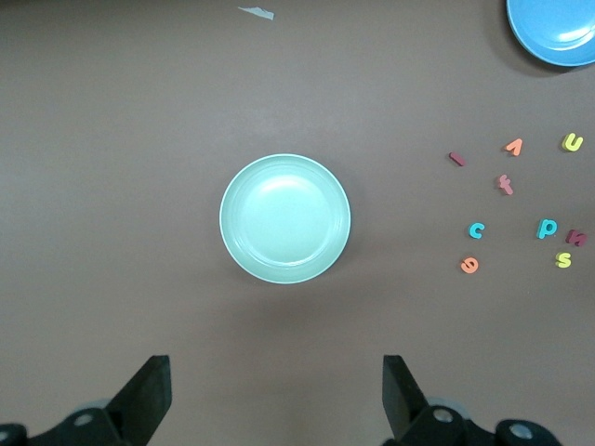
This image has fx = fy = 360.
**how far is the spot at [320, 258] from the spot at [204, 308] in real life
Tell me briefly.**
Best guess: 20.5 centimetres.

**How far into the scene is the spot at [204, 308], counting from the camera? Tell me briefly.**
About 58.5 centimetres.

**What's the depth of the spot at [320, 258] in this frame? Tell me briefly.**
Somewhere near 56.0 centimetres.

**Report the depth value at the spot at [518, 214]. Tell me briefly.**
Estimated at 56.8 centimetres.

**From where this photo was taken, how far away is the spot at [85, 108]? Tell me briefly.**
Close to 54.4 centimetres.

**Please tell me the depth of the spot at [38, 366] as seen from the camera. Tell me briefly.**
59.7 centimetres or so.

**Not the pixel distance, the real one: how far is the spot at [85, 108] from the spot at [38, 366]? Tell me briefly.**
43.2 centimetres

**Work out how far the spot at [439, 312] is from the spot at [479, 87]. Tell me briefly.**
35.8 centimetres

